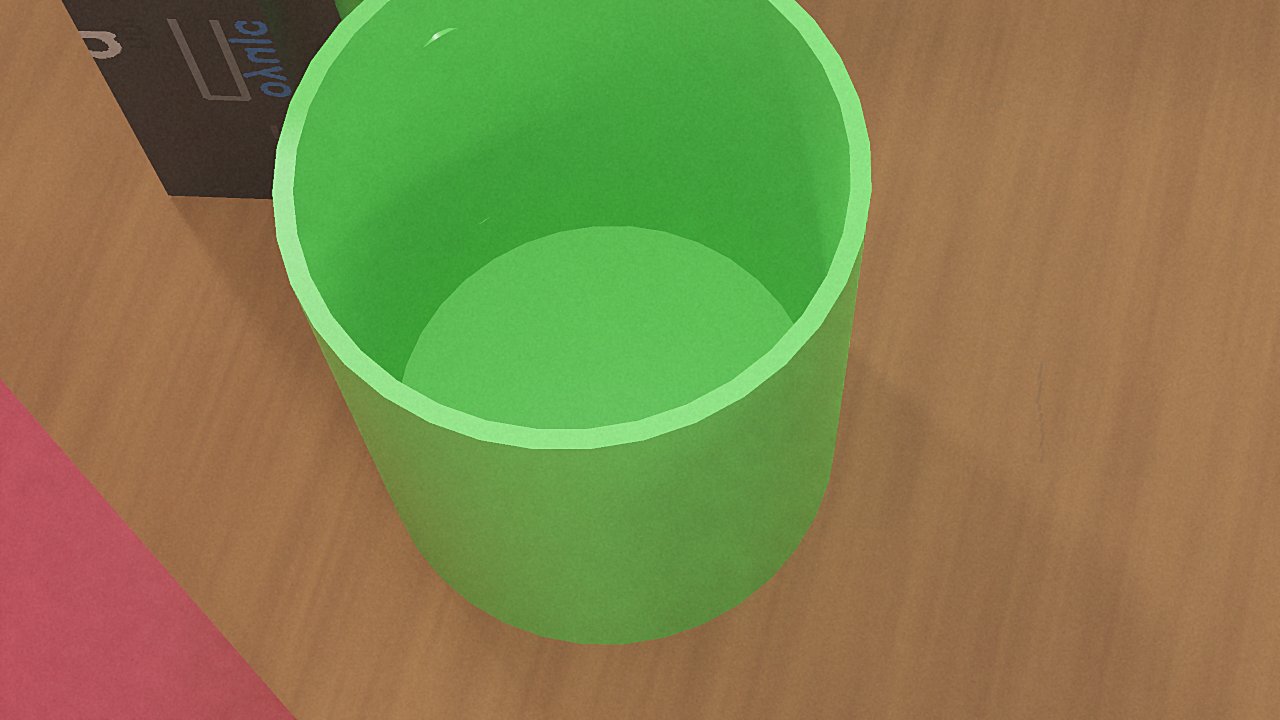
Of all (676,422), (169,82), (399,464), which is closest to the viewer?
(676,422)

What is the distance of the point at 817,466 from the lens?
1.147ft

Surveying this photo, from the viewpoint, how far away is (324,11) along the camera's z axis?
0.39 metres

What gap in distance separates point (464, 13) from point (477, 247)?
7.7cm

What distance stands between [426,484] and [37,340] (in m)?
0.13

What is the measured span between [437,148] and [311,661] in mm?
99

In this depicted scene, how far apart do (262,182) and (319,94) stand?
0.10 meters

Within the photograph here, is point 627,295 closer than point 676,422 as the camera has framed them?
No

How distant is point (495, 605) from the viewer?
36.5 cm

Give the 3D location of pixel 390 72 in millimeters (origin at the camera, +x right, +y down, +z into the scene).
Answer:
(-40, -46, 321)

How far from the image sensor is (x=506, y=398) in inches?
15.29

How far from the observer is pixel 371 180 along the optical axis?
337 mm

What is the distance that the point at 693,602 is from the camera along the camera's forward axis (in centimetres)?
35.8

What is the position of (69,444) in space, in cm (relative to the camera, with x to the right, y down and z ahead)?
(-11.1, 1.6, 39.2)

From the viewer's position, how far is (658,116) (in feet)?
1.18

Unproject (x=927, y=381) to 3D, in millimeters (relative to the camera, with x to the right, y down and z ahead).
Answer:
(56, 4, 391)

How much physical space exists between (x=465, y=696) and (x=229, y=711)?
0.06 meters

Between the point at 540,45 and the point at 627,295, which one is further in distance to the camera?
the point at 627,295

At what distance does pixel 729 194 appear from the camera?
0.37 meters

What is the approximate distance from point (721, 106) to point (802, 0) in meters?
0.09

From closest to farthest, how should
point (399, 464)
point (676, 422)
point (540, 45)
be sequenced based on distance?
point (676, 422) < point (399, 464) < point (540, 45)

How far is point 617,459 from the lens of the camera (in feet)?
0.93

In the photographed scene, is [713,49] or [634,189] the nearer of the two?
[713,49]
